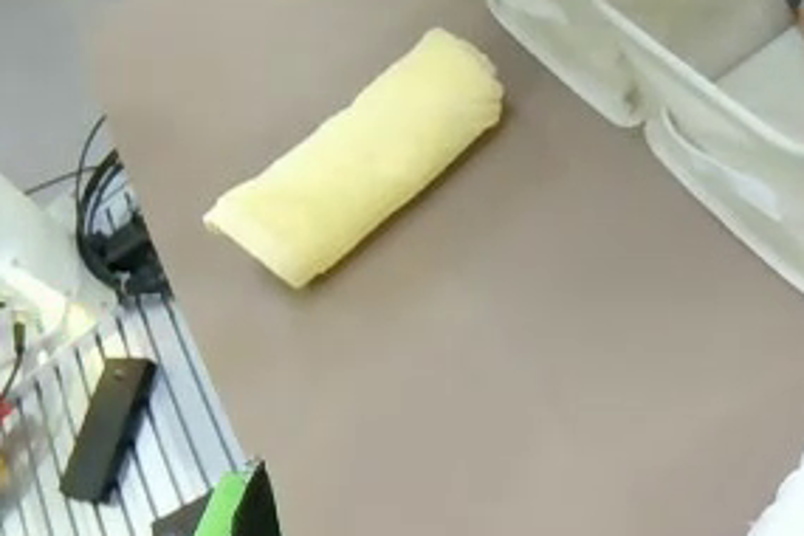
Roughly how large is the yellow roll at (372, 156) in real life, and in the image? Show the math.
Actual size ≈ 21.7 cm
Endpoints: (251, 252), (490, 64)
Size in pixels = √((490 - 251)² + (252 - 64)²) = 304 px
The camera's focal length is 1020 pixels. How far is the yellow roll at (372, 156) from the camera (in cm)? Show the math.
Depth = focal length × actual size / size in pixels = 1020 × 21.7 / 304 = 72.8 cm
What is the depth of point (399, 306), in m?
0.700
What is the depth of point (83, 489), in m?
0.876
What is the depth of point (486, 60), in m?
0.815
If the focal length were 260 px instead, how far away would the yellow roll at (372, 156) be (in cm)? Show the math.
Depth = focal length × actual size / size in pixels = 260 × 21.7 / 304 = 18.6 cm
